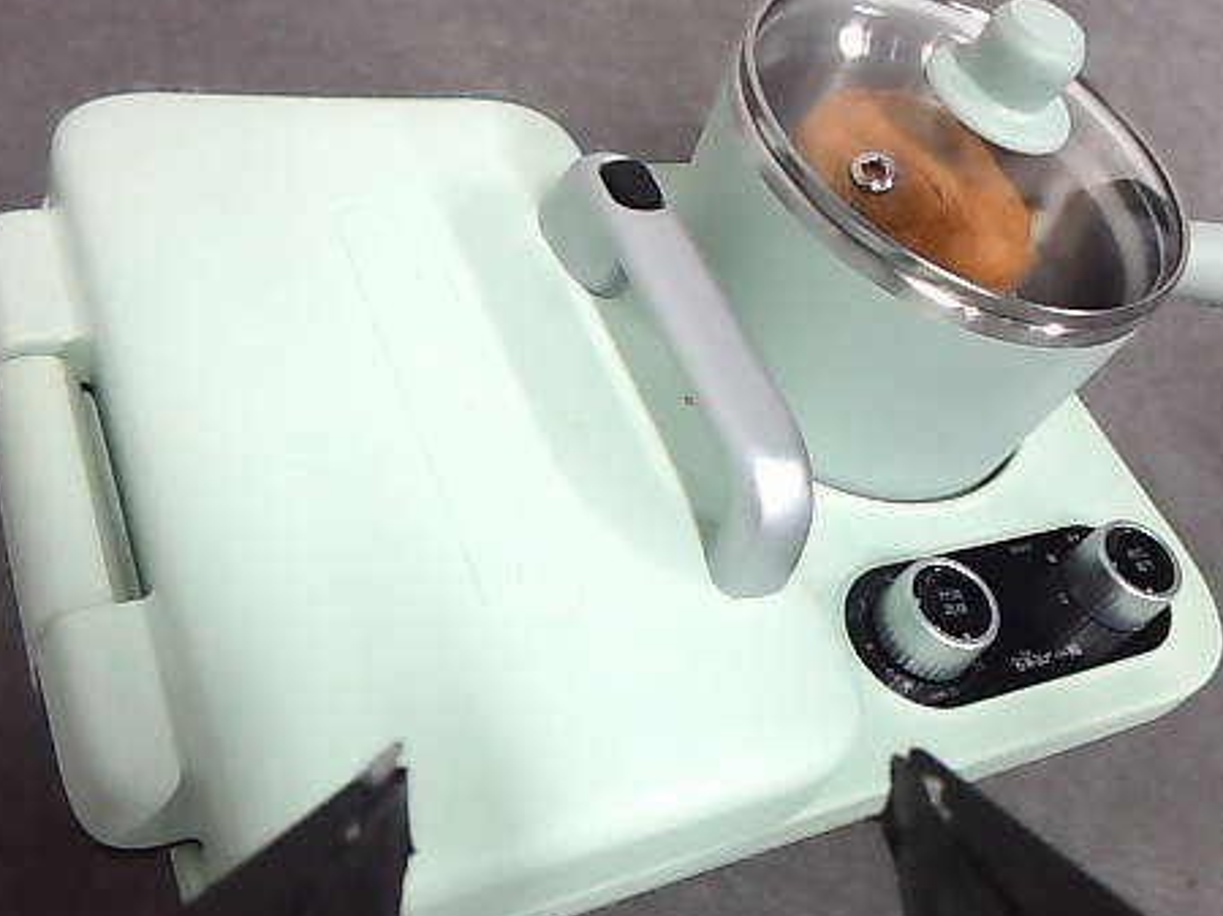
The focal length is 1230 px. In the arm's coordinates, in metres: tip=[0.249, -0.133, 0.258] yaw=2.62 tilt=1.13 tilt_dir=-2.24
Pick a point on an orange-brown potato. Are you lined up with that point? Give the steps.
Orange-brown potato: pixel (917, 183)
Going straight down, the gripper lands: below the picture
Offset right in the picture ≈ 0.106 m
Offset up in the picture ≈ 0.266 m
Picture right, in the arm's axes = (cos(yaw), sin(yaw)) = (cos(2.62), sin(2.62)) = (-0.867, 0.498)
Picture up, in the arm's axes = (-sin(yaw), cos(yaw)) = (-0.498, -0.867)
Move = offset right * picture right + offset up * picture up = 0.106 * (-0.867, 0.498) + 0.266 * (-0.498, -0.867) = (-0.224, -0.178) m
Goal = tip + move = (0.249, -0.133) + (-0.224, -0.178) = (0.025, -0.311) m
Distance to move = sqrt((-0.224)^2 + (-0.178)^2) = 0.286 m
Lined up (within 0.02 m)? 0.286 >= 0.02, so no
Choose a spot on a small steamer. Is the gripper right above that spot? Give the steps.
Small steamer: pixel (906, 322)
Going straight down, the gripper lands: below the picture
Offset right in the picture ≈ 0.103 m
Offset up in the picture ≈ 0.217 m
Picture right, in the arm's axes = (cos(yaw), sin(yaw)) = (cos(2.62), sin(2.62)) = (-0.867, 0.498)
Picture up, in the arm's axes = (-sin(yaw), cos(yaw)) = (-0.498, -0.867)
Move = offset right * picture right + offset up * picture up = 0.103 * (-0.867, 0.498) + 0.217 * (-0.498, -0.867) = (-0.197, -0.137) m
Goal = tip + move = (0.249, -0.133) + (-0.197, -0.137) = (0.052, -0.270) m
Distance to move = sqrt((-0.197)^2 + (-0.137)^2) = 0.240 m
Lined up (within 0.02 m)? 0.240 >= 0.02, so no
